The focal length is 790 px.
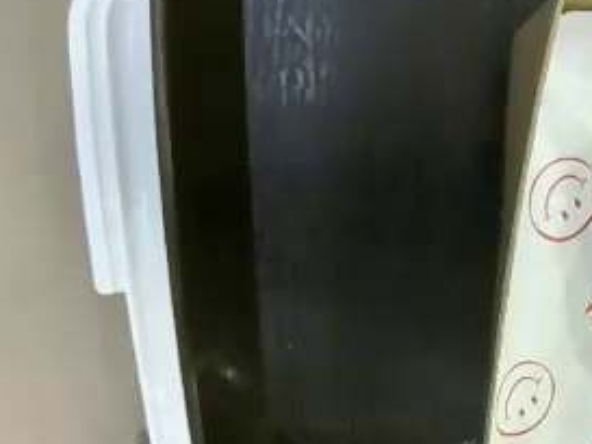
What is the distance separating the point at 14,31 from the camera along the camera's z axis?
1.343ft

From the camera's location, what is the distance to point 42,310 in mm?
453

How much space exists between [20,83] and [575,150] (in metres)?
0.342

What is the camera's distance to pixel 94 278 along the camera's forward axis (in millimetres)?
446

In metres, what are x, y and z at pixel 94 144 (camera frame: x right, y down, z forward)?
(-0.104, -0.040, 0.394)

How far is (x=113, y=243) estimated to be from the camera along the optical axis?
16.20 inches

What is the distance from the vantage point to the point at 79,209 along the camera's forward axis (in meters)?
0.435

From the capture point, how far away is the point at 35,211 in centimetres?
43.7

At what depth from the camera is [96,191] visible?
401mm

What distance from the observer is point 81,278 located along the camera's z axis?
447 millimetres

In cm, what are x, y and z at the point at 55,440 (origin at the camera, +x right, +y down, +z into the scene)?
(-15.8, 13.5, 47.7)

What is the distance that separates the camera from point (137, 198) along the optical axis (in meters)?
0.422

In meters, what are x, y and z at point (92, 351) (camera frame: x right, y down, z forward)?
(-0.124, 0.075, 0.459)
